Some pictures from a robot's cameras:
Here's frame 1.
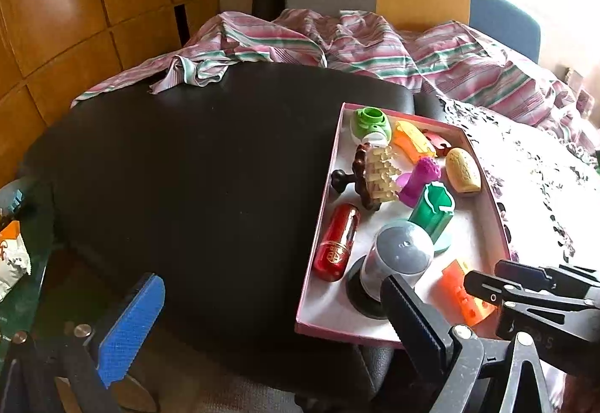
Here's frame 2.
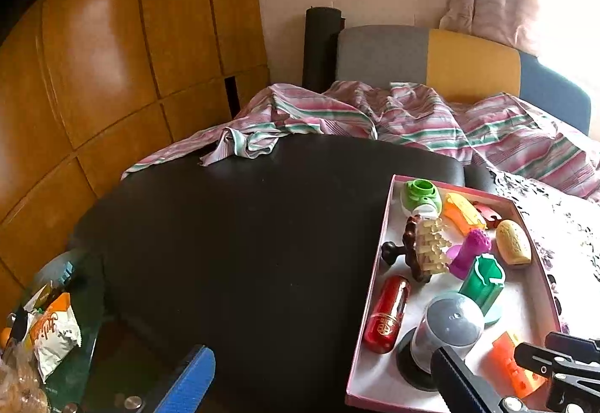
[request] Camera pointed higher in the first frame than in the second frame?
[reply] no
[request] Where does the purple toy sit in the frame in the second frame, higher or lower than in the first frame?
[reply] lower
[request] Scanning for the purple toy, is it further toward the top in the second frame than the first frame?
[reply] no
